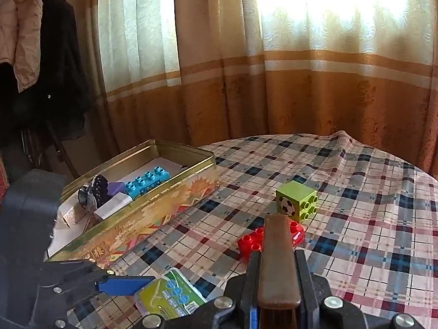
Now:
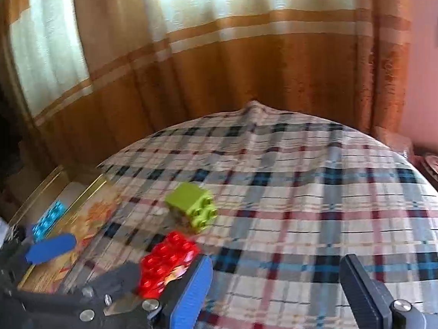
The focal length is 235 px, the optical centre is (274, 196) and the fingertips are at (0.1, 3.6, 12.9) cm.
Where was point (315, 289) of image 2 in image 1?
[392, 274]
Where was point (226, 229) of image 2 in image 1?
[323, 223]
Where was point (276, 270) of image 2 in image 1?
[363, 258]
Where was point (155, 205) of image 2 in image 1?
[256, 195]
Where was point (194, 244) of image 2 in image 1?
[302, 228]
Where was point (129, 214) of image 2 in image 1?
[228, 196]
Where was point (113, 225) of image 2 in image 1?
[211, 202]
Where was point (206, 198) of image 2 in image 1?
[313, 196]
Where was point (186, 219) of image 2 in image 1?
[294, 209]
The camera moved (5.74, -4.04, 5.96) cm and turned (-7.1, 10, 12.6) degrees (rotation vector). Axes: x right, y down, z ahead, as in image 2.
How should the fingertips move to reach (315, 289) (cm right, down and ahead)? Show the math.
Match in image 1: (392, 274)
Lens distortion: noticeable, but triangulation still works here
Corrected for the turn = (392, 274) rotated by (7.1, -10, -12.6) degrees = (352, 218)
Disparity in y = 218 - 289 = -71 px
Pixels from centre = 218 - 196 = 22 px
Depth = (focal length × move down - pixels from centre × move ahead) / disparity = (235 × (-4.04) - 22 × 5.96) / (-71) = (-949.4 - 131.12) / (-71) = -1080.52 / (-71) = 15.2 cm
Right of the camera ≈ 2.8 cm
Down from the camera ≈ 6.4 cm
From the fingertips = (right, down, depth) - fingertips = (2.8, 6.4, 15.2) - (0.1, 3.6, 12.9) = (2.7, 2.8, 2.3) cm
Between the fingers? no
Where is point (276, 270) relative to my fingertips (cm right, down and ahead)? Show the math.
Match in image 1: (363, 258)
Lens distortion: small
Corrected for the turn = (363, 258) rotated by (7.1, -10, -12.6) degrees = (325, 211)
Disparity in y = 211 - 270 = -59 px
Pixels from centre = 211 - 196 = 15 px
Depth = (focal length × move down - pixels from centre × move ahead) / disparity = (235 × (-4.04) - 15 × 5.96) / (-59) = (-949.4 - 89.4) / (-59) = -1038.8 / (-59) = 17.6 cm
Right of the camera ≈ 0.1 cm
Down from the camera ≈ 5.8 cm
From the fingertips = (right, down, depth) - fingertips = (0.1, 5.8, 17.6) - (0.1, 3.6, 12.9) = (0.0, 2.2, 4.7) cm
Between the fingers? no
